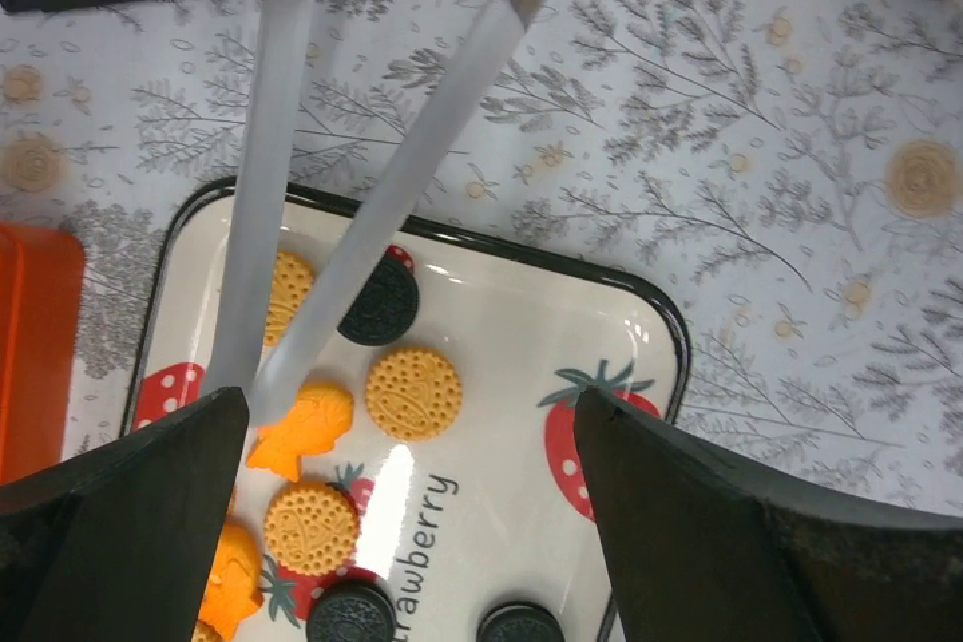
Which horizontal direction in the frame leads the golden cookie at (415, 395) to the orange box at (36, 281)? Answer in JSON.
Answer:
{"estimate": "left"}
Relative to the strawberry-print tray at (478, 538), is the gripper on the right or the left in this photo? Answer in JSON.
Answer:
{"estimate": "left"}
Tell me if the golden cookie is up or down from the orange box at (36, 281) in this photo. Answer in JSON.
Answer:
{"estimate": "down"}
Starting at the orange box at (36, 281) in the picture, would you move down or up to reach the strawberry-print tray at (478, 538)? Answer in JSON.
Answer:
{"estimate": "down"}
